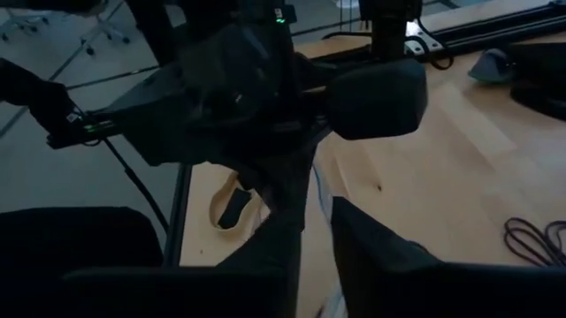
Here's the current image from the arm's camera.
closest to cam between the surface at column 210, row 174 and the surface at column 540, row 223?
The surface at column 540, row 223
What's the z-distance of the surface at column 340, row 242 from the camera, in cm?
~8.8 centimeters
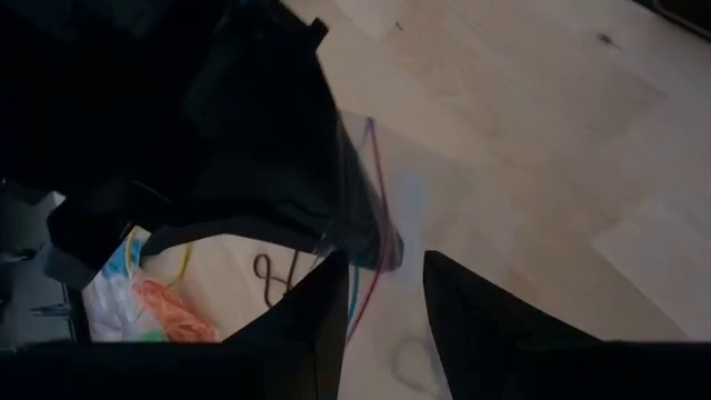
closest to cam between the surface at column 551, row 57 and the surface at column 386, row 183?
The surface at column 551, row 57
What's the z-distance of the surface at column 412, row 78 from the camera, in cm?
~29.2 centimeters
